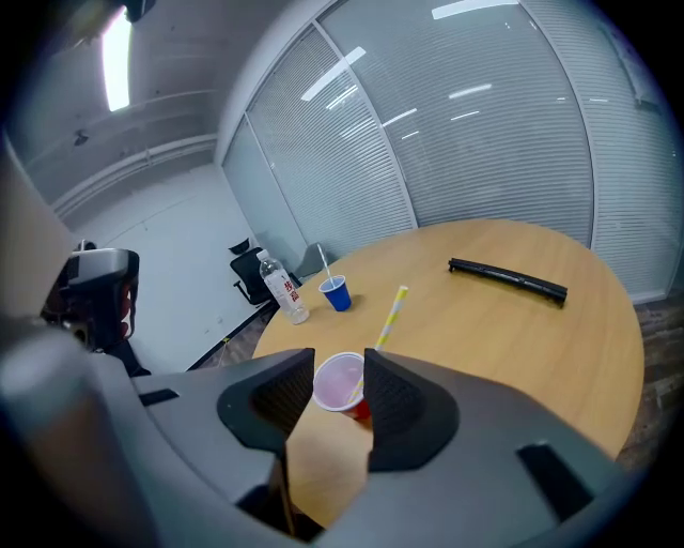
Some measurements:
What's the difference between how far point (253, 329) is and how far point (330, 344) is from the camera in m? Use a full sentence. The difference in camera distance, point (253, 329) minus point (330, 344), is 1.80m.
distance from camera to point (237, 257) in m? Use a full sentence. Point (237, 257) is at a depth of 2.14m.
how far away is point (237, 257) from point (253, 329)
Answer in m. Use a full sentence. Going straight from point (253, 329) to point (237, 257) covers 1.09m.
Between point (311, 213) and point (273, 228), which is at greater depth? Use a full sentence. Looking at point (311, 213) and point (273, 228), the one further back is point (273, 228).
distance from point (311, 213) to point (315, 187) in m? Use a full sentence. The straight-line distance between point (311, 213) and point (315, 187) is 0.25m.
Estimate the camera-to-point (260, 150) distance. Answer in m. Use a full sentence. Along the camera's viewing axis, point (260, 150) is 1.31m out.
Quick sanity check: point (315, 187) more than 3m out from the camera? no
